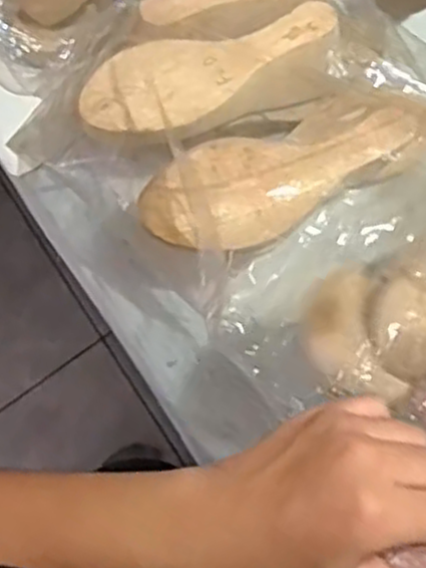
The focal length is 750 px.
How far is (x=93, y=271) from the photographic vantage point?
2.070 ft

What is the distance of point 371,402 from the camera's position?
0.366 metres

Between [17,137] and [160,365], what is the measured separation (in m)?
0.226

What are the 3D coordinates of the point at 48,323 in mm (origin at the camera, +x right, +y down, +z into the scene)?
(-300, 64, 1420)

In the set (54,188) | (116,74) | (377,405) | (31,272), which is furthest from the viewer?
(31,272)

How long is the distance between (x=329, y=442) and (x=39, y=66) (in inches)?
16.89

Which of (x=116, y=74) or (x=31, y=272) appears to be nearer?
(x=116, y=74)

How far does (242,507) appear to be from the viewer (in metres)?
0.334

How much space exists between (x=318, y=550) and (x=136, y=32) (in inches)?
15.54

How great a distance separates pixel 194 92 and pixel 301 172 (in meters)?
0.101

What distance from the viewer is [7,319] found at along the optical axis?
56.29 inches

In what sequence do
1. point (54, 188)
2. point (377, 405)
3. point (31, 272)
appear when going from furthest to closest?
1. point (31, 272)
2. point (54, 188)
3. point (377, 405)

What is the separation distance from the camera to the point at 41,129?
2.036 ft

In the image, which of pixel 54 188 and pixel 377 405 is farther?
pixel 54 188

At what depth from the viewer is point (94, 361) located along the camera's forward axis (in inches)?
51.86

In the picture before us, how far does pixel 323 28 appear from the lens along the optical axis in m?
0.551

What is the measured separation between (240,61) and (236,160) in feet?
0.295

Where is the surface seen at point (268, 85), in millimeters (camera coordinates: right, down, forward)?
(43, -153, 560)

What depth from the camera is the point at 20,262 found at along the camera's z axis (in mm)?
1436

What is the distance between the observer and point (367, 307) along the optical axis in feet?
1.511

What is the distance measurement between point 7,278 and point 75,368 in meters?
0.238

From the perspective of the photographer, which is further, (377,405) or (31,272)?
(31,272)

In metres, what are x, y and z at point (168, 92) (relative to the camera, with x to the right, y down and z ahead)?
(-0.033, -0.140, 0.536)
